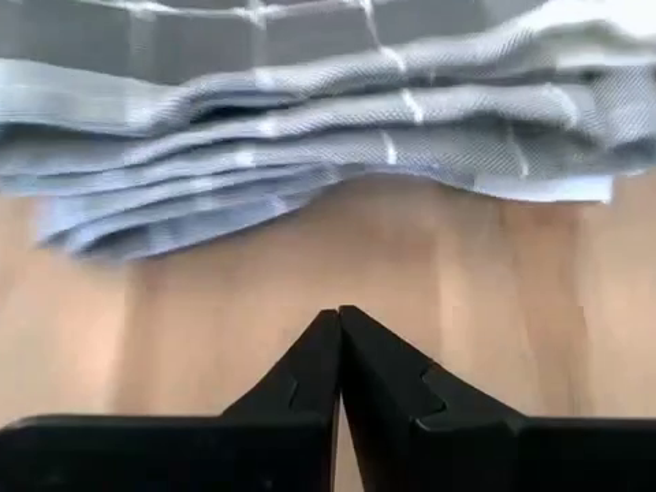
lens-to-spot at x=25, y=320 distance: 11.1 cm
the spot at x=171, y=436 z-depth: 3.3 cm
the spot at x=253, y=324 behind the spot at x=390, y=351 (depth): 3.6 cm
the spot at x=390, y=351 ↔ the spot at x=145, y=334 distance: 6.7 cm
depth reading for the spot at x=81, y=295: 11.4 cm
the spot at x=145, y=334 camera distance: 11.2 cm
